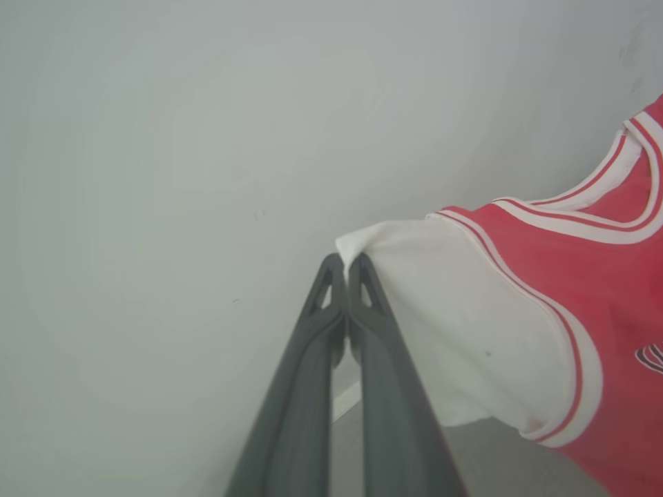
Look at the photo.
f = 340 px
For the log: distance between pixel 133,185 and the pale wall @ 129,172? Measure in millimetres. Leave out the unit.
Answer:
15
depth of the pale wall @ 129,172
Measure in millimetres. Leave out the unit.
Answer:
390
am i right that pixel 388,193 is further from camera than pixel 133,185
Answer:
Yes.
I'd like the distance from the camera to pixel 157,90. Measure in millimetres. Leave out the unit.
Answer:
359
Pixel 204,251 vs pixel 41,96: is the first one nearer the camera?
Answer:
No.
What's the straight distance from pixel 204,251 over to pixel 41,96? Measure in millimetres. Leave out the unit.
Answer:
228
